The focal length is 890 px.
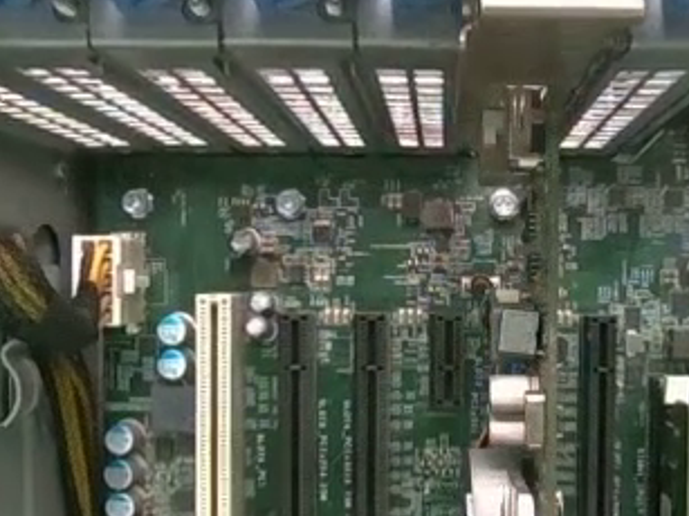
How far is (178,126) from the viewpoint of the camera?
0.685ft

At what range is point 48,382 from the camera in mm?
232

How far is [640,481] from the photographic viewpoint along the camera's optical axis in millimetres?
232

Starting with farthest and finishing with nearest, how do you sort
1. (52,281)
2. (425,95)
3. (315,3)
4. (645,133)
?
(52,281)
(645,133)
(425,95)
(315,3)

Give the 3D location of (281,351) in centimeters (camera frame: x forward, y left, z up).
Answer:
(23.9, 1.6, -2.5)

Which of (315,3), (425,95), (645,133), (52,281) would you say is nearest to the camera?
(315,3)

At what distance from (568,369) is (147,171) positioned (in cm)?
12.8

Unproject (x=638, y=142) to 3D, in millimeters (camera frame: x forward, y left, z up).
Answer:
(225, -77, 30)

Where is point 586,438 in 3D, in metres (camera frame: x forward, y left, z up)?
(0.233, -0.066, -0.049)

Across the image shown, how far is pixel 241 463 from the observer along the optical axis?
0.793 feet

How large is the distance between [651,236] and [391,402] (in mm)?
85

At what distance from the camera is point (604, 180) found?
0.24 metres

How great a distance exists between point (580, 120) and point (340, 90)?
5.6 cm

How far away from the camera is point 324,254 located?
24.6 cm

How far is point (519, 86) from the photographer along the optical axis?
6.07 inches

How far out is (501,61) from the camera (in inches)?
5.65

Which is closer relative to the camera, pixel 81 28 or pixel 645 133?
pixel 81 28

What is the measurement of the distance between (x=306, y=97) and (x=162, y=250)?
0.09m

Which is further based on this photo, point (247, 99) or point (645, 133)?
point (645, 133)

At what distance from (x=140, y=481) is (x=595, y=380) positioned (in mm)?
128

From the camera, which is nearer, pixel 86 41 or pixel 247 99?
pixel 86 41

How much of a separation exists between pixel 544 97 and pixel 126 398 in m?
0.15

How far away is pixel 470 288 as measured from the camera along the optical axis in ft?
0.79
